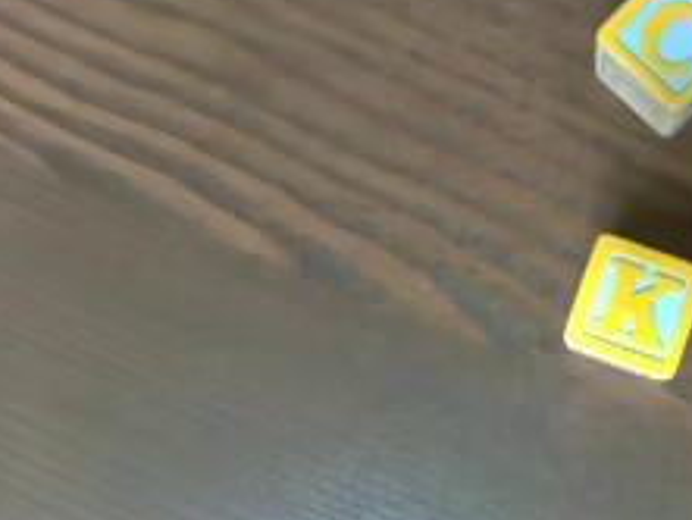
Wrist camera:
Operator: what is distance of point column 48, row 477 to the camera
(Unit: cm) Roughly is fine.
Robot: 31 cm
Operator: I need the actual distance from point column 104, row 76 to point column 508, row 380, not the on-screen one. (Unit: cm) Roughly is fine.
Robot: 15 cm
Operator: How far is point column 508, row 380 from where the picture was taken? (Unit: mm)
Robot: 284 mm
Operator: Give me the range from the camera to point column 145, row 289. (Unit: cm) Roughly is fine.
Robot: 31 cm
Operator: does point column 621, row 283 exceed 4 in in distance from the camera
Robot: yes
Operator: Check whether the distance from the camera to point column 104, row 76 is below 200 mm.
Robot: no
